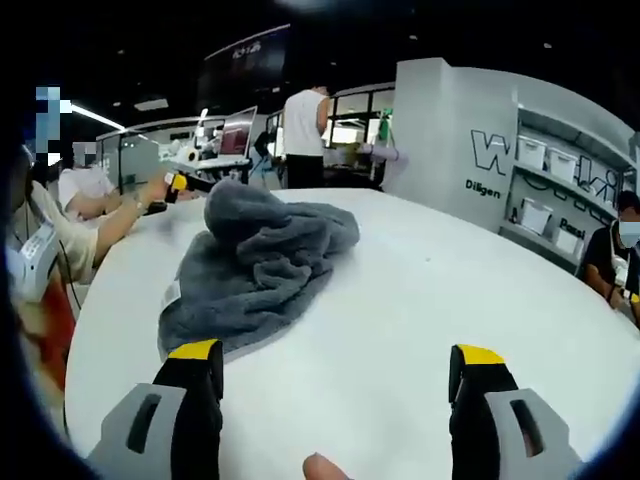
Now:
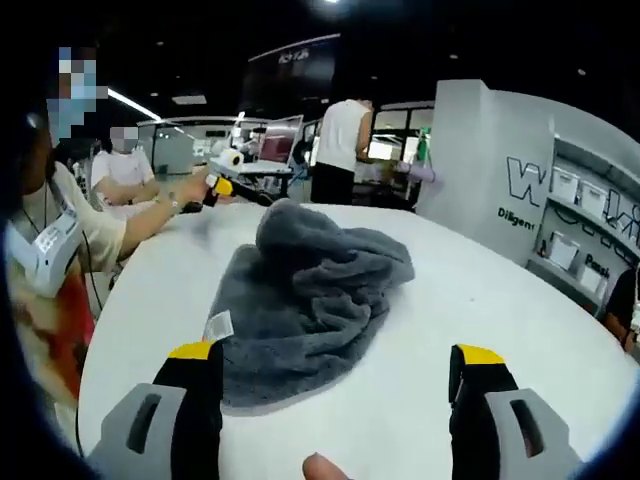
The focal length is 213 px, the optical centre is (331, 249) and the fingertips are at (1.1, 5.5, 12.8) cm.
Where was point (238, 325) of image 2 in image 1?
[191, 296]
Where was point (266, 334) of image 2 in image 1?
[214, 300]
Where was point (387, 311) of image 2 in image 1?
[330, 272]
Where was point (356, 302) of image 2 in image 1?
[295, 264]
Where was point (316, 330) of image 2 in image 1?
[255, 290]
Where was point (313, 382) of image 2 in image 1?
[252, 337]
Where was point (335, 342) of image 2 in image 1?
[272, 299]
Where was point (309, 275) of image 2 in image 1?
[249, 244]
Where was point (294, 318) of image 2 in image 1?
[242, 286]
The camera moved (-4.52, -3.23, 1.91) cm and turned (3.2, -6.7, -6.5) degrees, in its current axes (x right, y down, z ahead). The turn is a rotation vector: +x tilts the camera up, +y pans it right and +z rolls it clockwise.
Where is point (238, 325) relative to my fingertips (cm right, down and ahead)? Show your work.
In image 1: (191, 296)
Lens distortion: too large to triangulate
Estimated depth: about 20.0 cm
Right of the camera: about -9.9 cm
Down from the camera: about 8.0 cm
Offset = (right, down, depth) - fingertips = (-9.9, 8.0, 20.0) - (1.1, 5.5, 12.8) = (-11.0, 2.5, 7.2) cm
Between the fingers? no
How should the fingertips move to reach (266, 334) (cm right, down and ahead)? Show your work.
In image 1: (214, 300)
Lens distortion: too large to triangulate
Estimated depth: about 20.0 cm
Right of the camera: about -6.7 cm
Down from the camera: about 8.7 cm
Offset = (right, down, depth) - fingertips = (-6.7, 8.7, 20.0) - (1.1, 5.5, 12.8) = (-7.8, 3.2, 7.2) cm
Between the fingers? no
